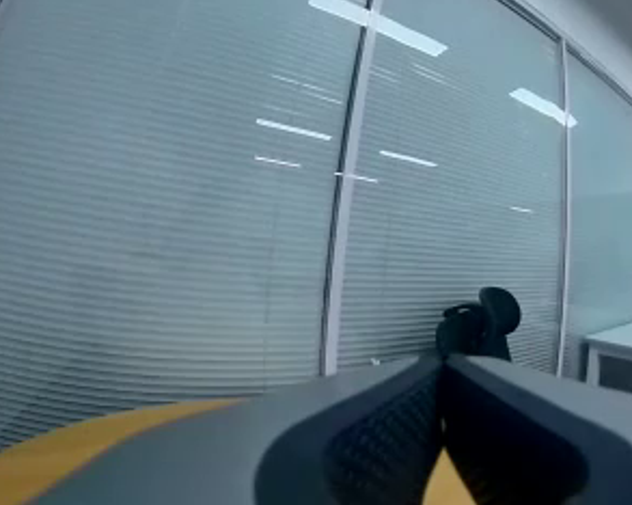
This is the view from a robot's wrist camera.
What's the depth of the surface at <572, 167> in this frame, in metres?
1.171 m
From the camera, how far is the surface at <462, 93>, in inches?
38.8 in
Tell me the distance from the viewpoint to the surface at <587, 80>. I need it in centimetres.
120.6 cm
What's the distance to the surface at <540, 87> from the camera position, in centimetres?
109.2 cm
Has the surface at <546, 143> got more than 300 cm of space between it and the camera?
no
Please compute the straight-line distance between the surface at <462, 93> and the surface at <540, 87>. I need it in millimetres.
510 mm
